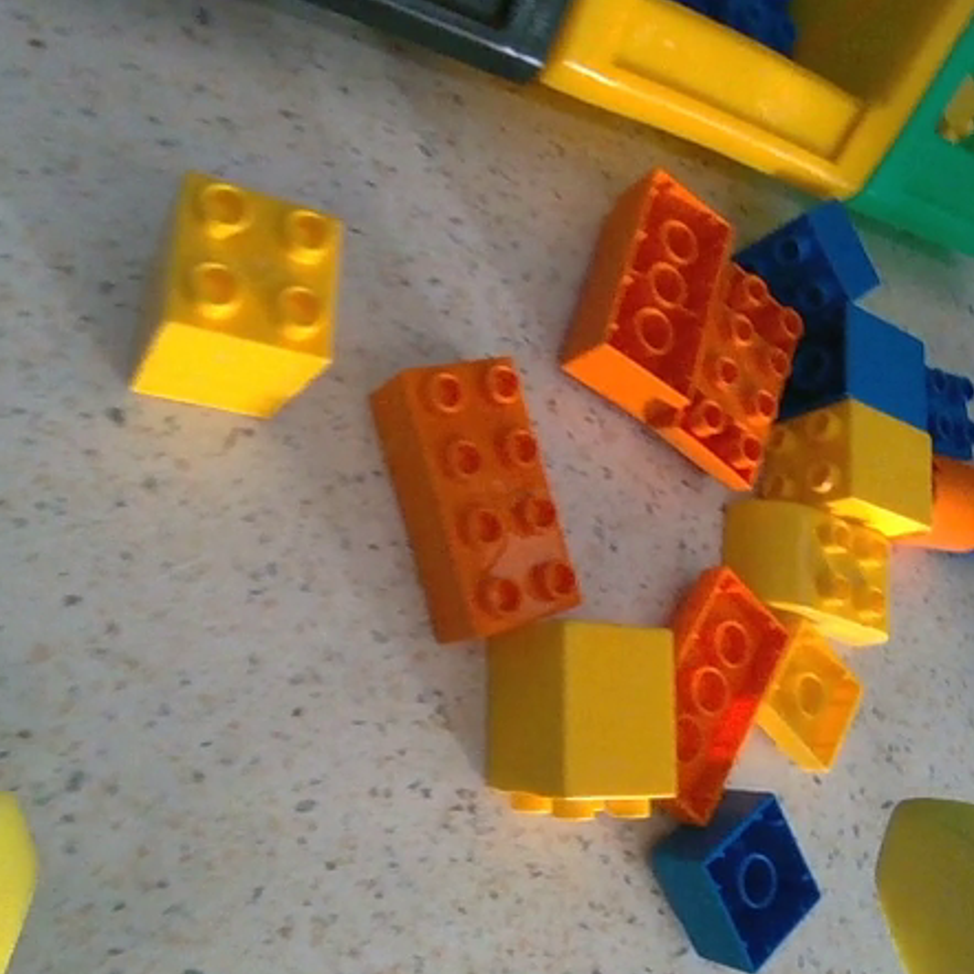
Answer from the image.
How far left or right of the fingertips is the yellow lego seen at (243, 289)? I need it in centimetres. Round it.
left by 4
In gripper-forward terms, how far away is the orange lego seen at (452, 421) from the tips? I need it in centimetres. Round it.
12
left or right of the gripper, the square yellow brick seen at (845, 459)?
right
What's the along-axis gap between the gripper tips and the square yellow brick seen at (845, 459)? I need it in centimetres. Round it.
17
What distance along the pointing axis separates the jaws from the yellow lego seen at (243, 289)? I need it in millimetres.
90
